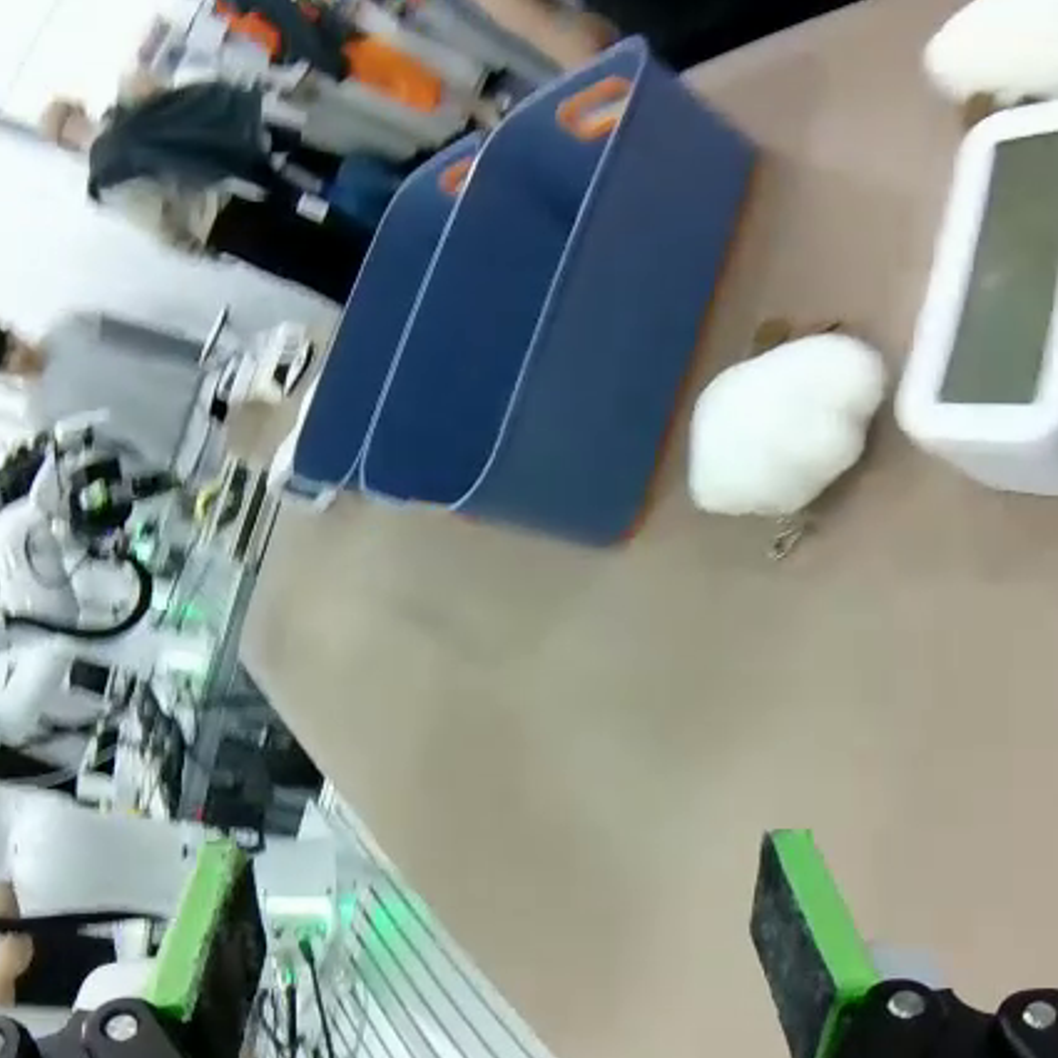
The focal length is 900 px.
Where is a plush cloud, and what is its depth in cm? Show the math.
Location: (787, 424)
Endpoints: (745, 516), (814, 334)
Span in the image = √((814 - 745)² + (516 - 334)²) = 195 px
Physical span ≈ 8.1 cm
Depth = focal length × physical span / span in the image = 900 × 8.1 / 195 = 37.4 cm
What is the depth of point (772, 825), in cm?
34.7
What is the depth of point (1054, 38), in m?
0.27
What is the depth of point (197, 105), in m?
1.88
